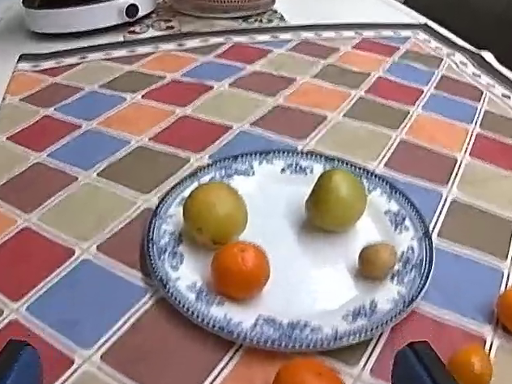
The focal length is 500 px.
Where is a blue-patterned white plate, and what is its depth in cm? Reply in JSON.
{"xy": [314, 304], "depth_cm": 33.1}
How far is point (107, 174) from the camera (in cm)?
46.6
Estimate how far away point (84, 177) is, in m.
0.465
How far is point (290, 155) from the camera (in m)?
0.456
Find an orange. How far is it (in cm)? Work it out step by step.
Location: (238, 267)
Endpoints: (211, 270), (270, 270)
Apparent size = 270 - 211 = 59 px
True size ≈ 3.9 cm
Distance = focal length · true size / apparent size = 500 · 3.9 / 59 = 33.1 cm
